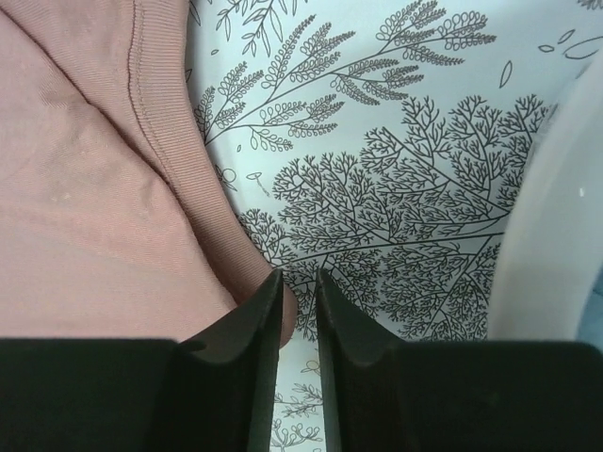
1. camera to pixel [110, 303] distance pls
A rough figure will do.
About 8 inches.
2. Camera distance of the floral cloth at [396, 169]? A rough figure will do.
About 5 inches.
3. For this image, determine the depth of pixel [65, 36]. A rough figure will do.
About 6 inches.
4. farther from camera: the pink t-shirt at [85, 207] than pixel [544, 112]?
Yep.
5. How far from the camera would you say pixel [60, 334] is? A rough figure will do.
About 8 inches.
